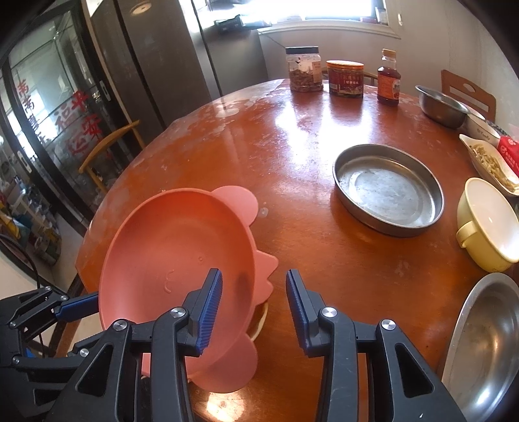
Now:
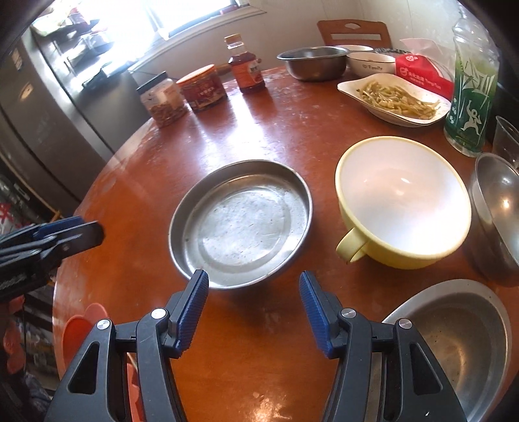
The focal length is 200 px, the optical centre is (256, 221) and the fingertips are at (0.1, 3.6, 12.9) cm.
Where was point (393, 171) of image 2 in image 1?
[487, 210]
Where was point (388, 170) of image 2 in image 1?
[484, 207]
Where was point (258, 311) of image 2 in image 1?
[396, 256]
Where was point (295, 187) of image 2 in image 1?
[429, 187]
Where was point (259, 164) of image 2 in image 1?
[407, 158]
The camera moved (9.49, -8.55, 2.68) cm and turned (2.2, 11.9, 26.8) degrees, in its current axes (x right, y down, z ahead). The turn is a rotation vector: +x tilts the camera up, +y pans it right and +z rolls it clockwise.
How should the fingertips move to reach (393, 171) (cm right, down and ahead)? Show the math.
In image 1: (487, 210)
Lens distortion: too large to triangulate
Depth by eye ≈ 14.0 cm
Right of the camera ≈ 11.9 cm
Down from the camera ≈ -4.3 cm
From the fingertips = (right, down, depth) - fingertips = (11.9, -4.3, 14.0) - (0.1, 3.6, 12.9) = (11.8, -7.9, 1.1) cm
Between the fingers? no
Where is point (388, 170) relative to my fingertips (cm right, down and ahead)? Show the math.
In image 1: (484, 207)
Lens distortion: too large to triangulate
Depth by eye ≈ 14.2 cm
Right of the camera ≈ 11.5 cm
Down from the camera ≈ -4.4 cm
From the fingertips = (right, down, depth) - fingertips = (11.5, -4.4, 14.2) - (0.1, 3.6, 12.9) = (11.4, -8.0, 1.3) cm
Between the fingers? no
